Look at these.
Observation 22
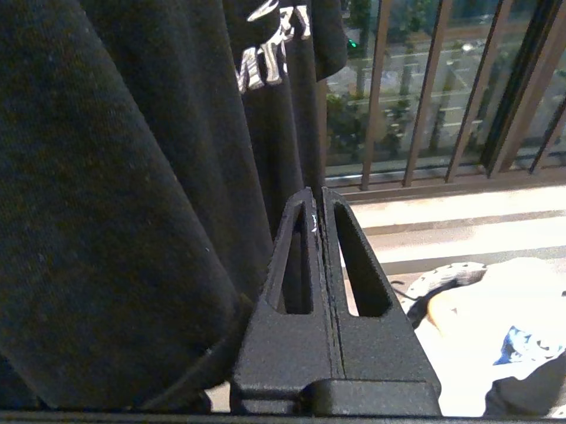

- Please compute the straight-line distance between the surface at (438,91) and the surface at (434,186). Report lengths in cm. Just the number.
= 29.0
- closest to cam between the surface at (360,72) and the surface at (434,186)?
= surface at (360,72)
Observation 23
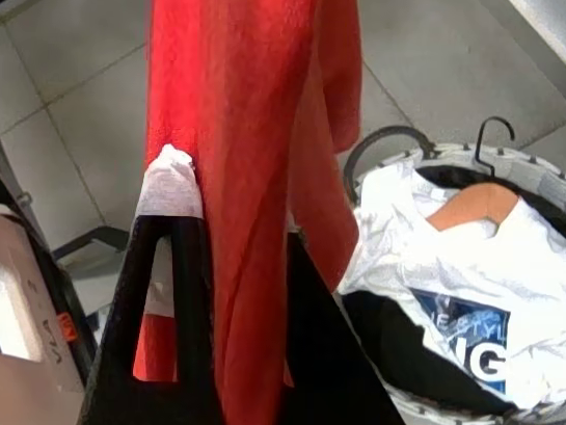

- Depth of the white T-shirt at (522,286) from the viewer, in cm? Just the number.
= 89.1
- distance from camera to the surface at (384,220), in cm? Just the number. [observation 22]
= 112.6
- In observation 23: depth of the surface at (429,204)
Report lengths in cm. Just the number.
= 95.4
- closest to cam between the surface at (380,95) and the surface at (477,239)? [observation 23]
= surface at (477,239)
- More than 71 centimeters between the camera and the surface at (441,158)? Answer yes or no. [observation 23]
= yes
